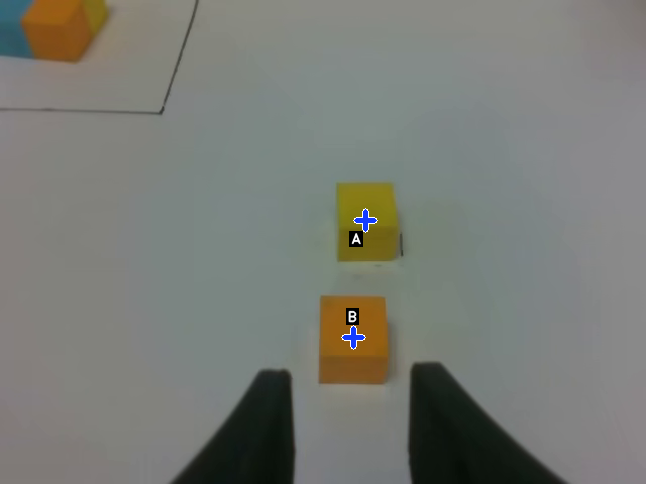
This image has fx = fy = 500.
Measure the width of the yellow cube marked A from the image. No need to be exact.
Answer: 5 centimetres
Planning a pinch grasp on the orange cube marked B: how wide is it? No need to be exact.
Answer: 5 centimetres
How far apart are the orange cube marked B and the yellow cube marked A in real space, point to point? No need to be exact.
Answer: 10 centimetres
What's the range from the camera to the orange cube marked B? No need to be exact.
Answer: 35 centimetres
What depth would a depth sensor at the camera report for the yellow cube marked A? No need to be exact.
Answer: 41 centimetres
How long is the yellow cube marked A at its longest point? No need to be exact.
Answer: 7 centimetres
